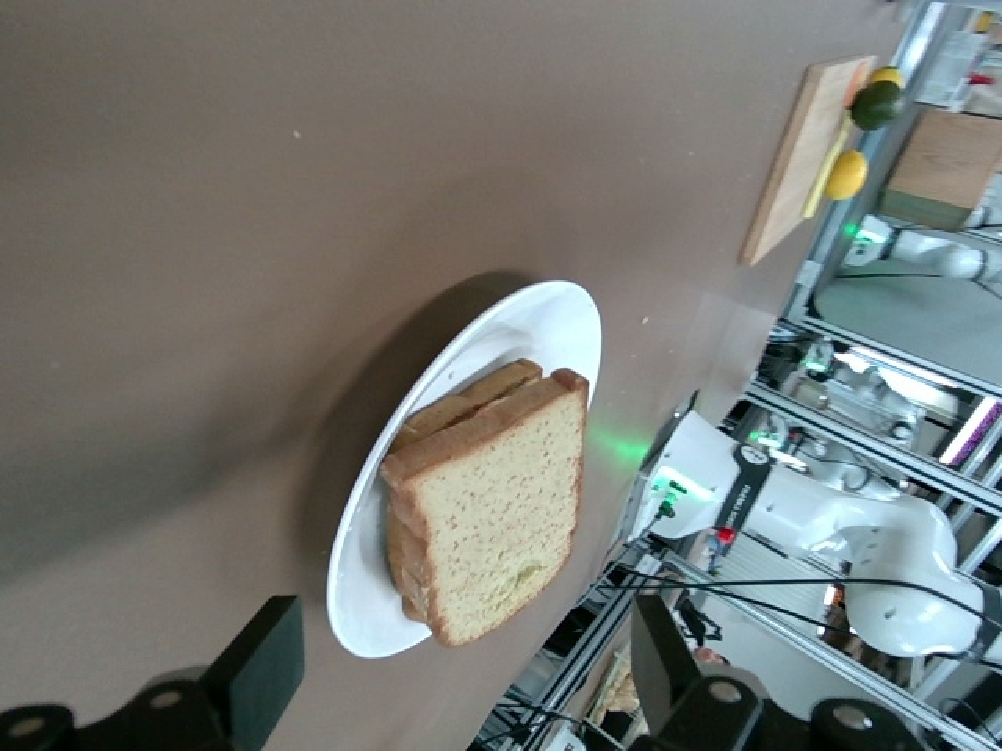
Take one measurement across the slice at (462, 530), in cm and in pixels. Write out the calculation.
True size: about 11.5 cm
Endpoints: (391, 568), (581, 468)
Size in the image = sqrt((581 - 391)^2 + (568 - 468)^2) = 215 px
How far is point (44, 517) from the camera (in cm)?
16.7
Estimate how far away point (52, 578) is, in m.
0.177
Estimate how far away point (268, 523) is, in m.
0.245
